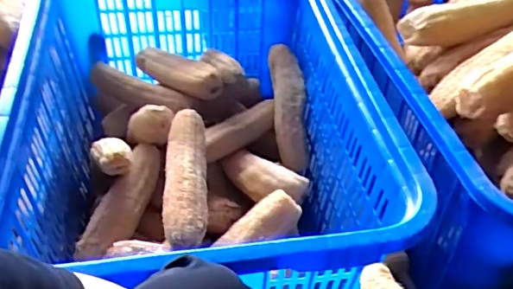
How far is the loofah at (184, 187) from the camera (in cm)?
86.6
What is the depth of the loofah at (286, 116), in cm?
107.0
